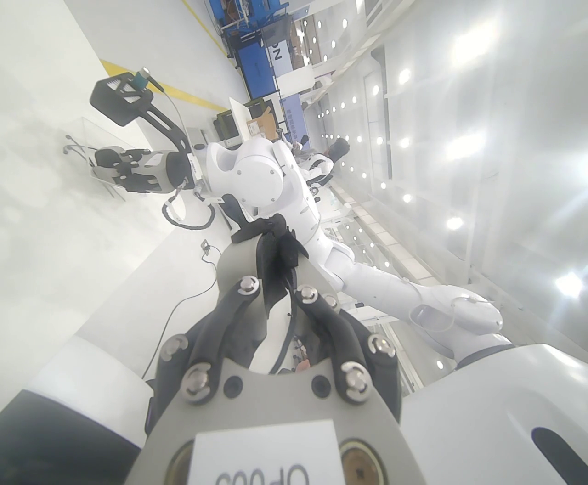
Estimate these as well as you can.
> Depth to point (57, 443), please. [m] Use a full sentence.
From where the picture was taken, point (57, 443) is about 0.416 metres away.
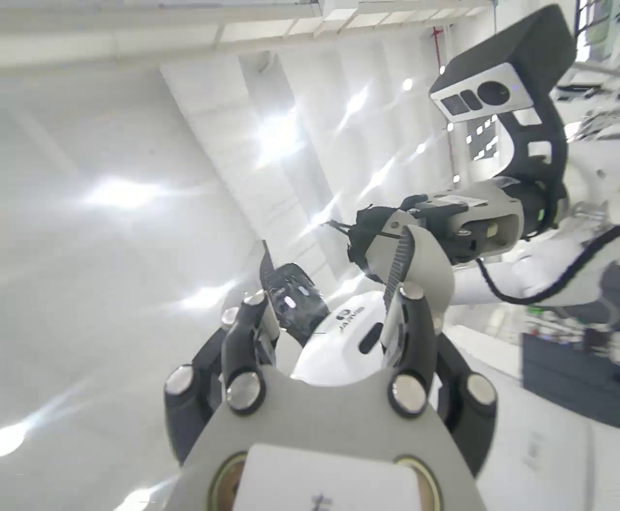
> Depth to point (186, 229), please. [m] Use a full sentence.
From where the picture was taken, point (186, 229) is about 3.581 metres away.
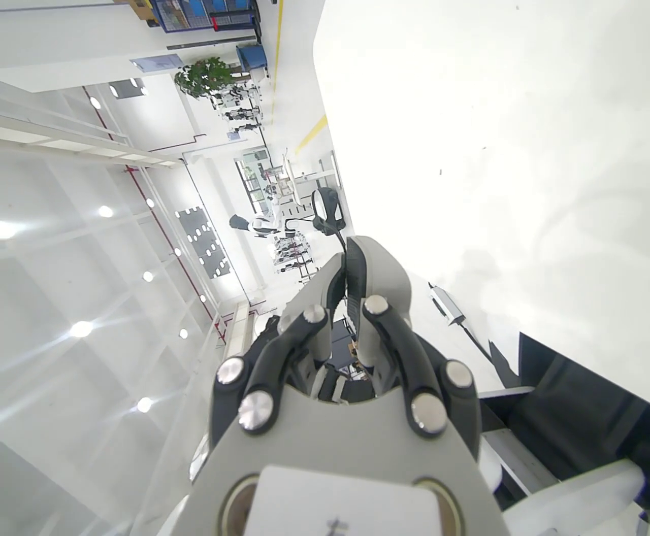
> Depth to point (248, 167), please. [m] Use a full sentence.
From where the picture was taken, point (248, 167) is about 6.378 metres away.
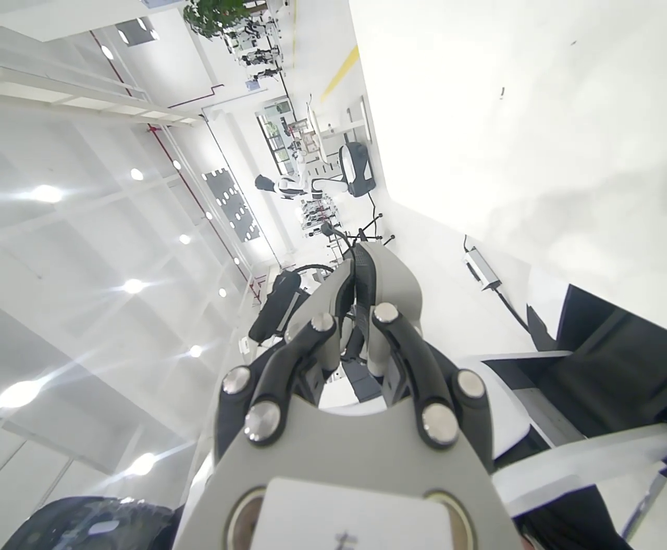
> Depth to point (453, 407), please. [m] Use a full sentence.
From where the picture was taken, point (453, 407) is about 0.062 metres away.
